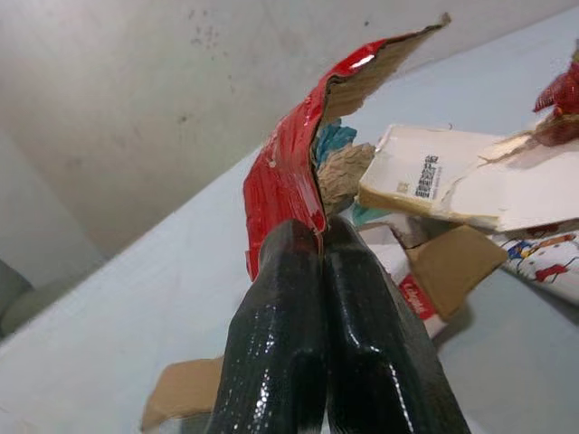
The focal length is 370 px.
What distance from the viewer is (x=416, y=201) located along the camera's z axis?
201 millimetres

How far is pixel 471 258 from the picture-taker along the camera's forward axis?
0.16m

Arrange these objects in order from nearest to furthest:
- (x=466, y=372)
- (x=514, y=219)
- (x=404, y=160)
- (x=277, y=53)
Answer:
(x=466, y=372), (x=514, y=219), (x=404, y=160), (x=277, y=53)

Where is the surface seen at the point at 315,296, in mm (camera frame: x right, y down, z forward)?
(5, 14, 63)

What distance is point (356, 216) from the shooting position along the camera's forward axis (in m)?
0.27

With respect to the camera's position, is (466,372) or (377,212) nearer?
(466,372)

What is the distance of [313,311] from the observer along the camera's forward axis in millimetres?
61

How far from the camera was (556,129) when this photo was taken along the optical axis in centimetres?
21.4

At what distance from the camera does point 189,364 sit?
193 mm

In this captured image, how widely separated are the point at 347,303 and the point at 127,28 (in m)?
1.09

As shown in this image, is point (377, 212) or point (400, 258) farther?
point (377, 212)

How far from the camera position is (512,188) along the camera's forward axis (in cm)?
20.0

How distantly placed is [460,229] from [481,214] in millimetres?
14

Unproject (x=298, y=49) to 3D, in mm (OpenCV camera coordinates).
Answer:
(24, -375, 826)

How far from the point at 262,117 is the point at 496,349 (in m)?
0.84

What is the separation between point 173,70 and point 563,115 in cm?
92.8

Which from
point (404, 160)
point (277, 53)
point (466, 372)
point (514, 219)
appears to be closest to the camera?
point (466, 372)

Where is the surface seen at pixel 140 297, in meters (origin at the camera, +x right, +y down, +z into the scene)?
(-0.135, 0.077, 0.335)

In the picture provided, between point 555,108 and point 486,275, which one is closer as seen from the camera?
point 486,275

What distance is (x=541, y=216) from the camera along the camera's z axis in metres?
0.17

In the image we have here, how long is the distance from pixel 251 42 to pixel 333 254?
0.89m

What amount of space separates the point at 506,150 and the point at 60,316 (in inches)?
17.42

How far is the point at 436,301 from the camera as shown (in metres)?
0.15
